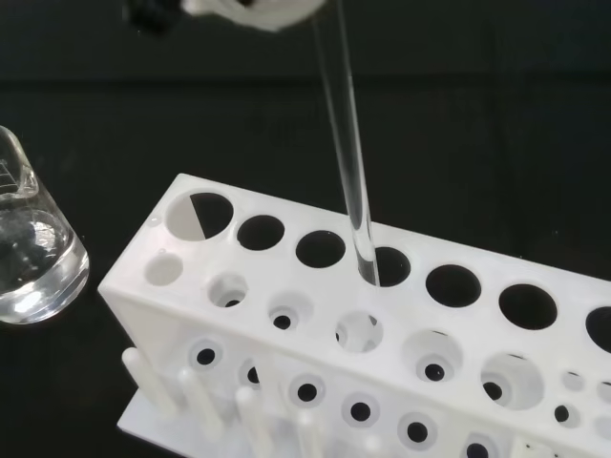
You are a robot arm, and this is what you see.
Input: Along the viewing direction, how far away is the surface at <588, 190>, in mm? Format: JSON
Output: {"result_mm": 372}
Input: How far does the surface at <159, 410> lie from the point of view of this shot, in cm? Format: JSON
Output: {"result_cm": 28.7}
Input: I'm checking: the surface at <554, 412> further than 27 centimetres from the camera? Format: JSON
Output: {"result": false}
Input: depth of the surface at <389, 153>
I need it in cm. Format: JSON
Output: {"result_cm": 40.4}
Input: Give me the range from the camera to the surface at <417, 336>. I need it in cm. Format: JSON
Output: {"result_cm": 22.5}
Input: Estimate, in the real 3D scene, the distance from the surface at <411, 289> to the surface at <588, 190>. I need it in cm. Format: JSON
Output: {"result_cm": 20.0}
